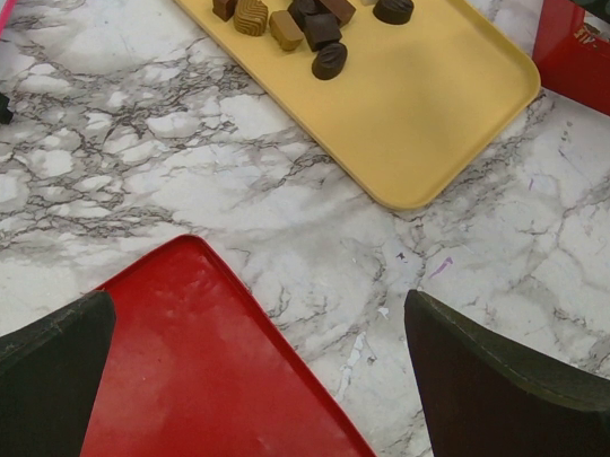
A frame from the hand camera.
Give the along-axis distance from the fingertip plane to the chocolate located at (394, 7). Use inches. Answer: roughly 14.1 inches
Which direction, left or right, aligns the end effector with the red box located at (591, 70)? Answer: right
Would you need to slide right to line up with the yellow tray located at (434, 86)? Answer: yep
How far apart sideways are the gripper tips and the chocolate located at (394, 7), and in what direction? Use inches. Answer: 4.4 inches to the right
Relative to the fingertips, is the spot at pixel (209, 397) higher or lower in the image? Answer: lower
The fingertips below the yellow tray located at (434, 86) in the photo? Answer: yep
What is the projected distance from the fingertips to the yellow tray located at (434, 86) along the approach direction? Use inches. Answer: roughly 11.9 inches
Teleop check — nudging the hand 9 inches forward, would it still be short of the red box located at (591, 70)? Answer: yep
